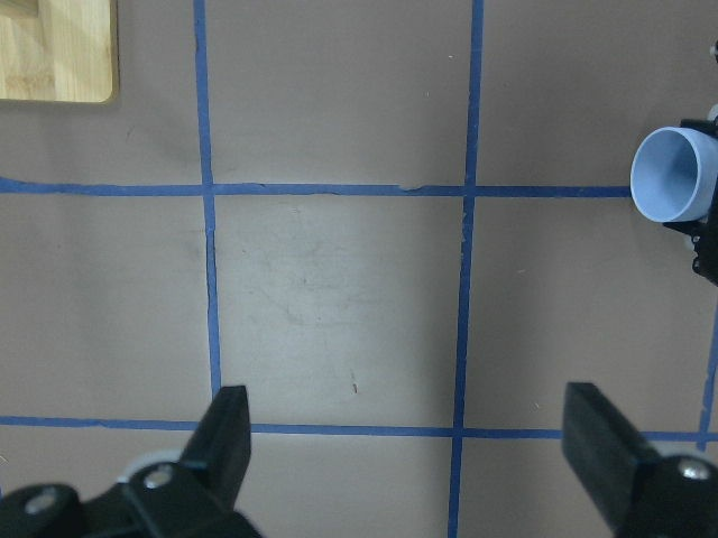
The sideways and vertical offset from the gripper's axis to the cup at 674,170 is 0.241 meters right and 0.060 meters up.
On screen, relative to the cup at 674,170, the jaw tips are lower.
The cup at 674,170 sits 0.396 meters from the gripper's fingertips.
